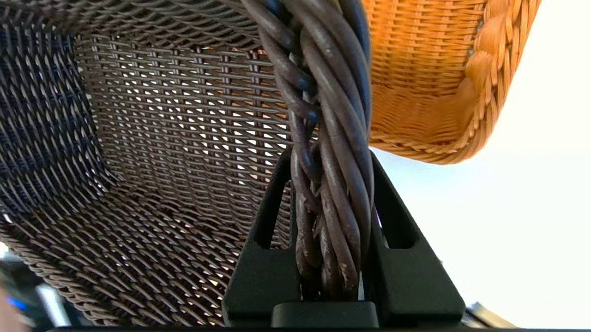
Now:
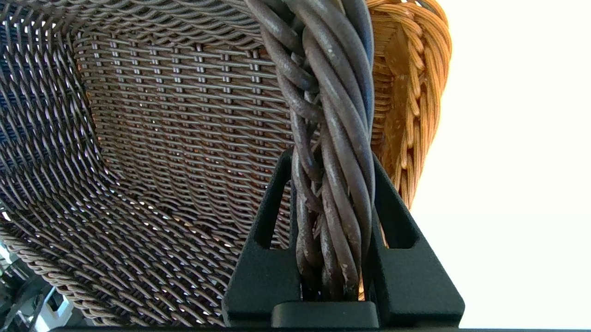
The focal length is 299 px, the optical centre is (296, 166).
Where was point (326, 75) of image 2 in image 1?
moved
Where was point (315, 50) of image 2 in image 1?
moved
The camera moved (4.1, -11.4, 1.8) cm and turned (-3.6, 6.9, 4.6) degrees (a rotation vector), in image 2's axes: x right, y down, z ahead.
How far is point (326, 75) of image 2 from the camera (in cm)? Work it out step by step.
Match in image 1: it moved, so can't triangulate
Depth: about 8.0 cm
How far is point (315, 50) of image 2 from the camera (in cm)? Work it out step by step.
Match in image 1: it moved, so can't triangulate
Depth: about 8.0 cm
